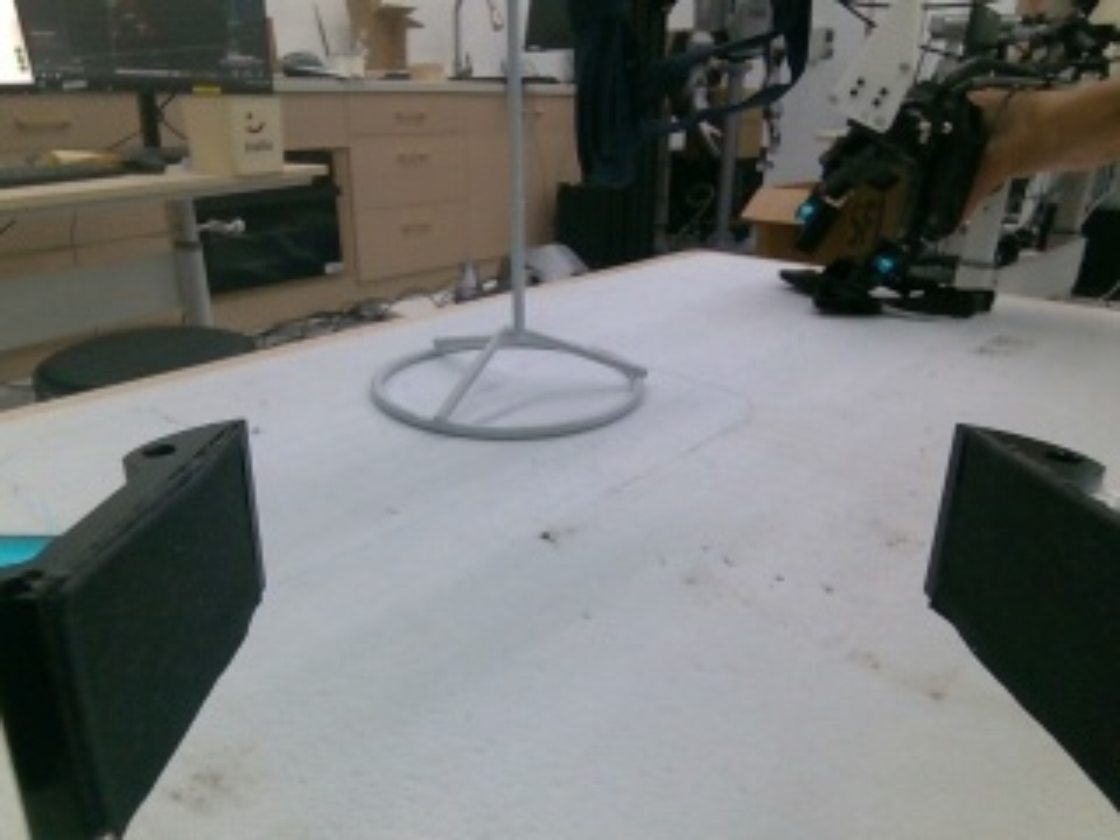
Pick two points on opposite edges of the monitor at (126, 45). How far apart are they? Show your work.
True span: about 54.0 cm
Edges: (29, 45), (267, 45)
Span in the image = 267 - 29 = 238 px
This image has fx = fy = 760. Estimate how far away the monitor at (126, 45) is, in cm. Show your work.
Depth = focal length * true span / span in the image = 760 * 54.0 / 238 = 172.4 cm
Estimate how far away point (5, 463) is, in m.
0.309
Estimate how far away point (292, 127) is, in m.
2.634
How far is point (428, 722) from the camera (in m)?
0.180
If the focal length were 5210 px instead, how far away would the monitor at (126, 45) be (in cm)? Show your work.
Depth = focal length * true span / span in the image = 5210 * 54.0 / 238 = 1182.1 cm
